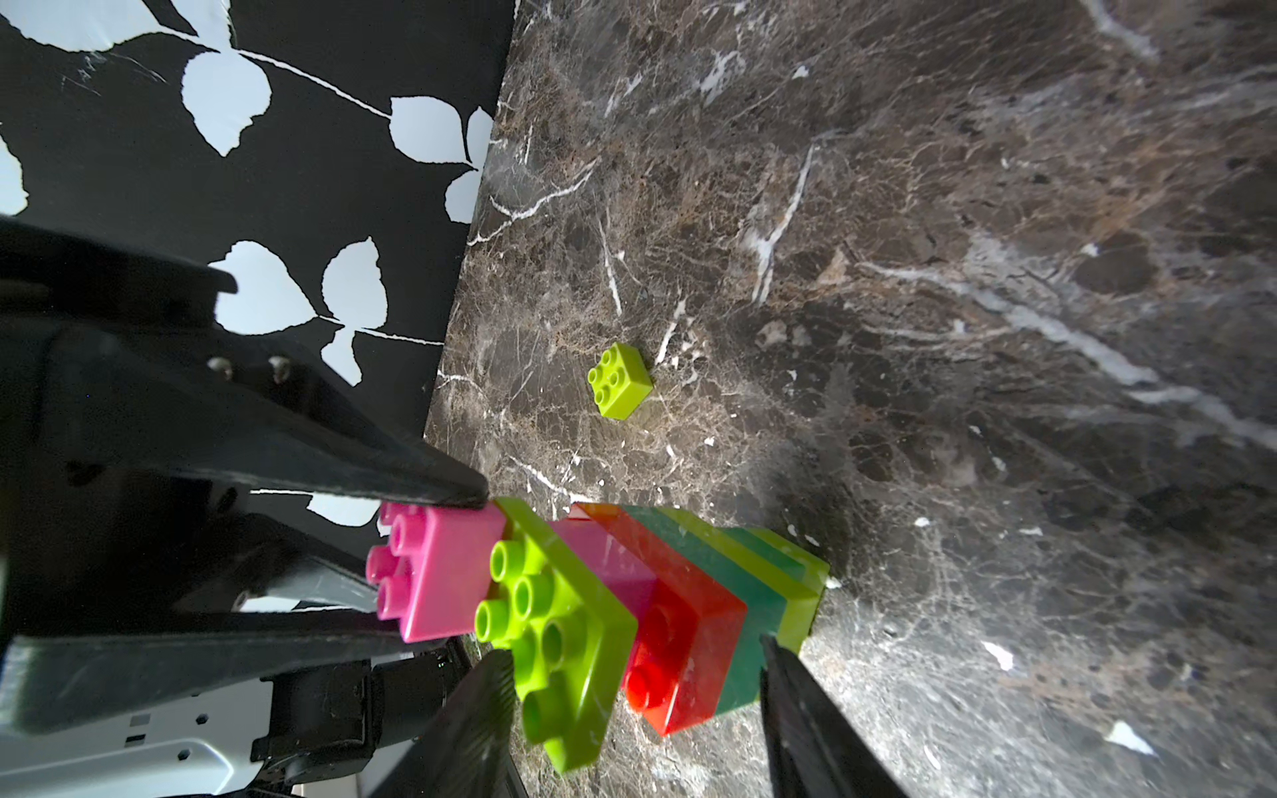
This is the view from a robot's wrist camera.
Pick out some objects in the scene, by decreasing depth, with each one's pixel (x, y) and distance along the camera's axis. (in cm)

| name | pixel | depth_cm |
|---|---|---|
| lime green toy brick | [620, 381] | 26.5 |
| lime green toy brick | [812, 571] | 16.8 |
| lime green toy brick | [802, 602] | 14.0 |
| teal green toy brick | [766, 608] | 12.9 |
| red toy brick | [686, 645] | 10.9 |
| lime green toy brick | [570, 641] | 9.4 |

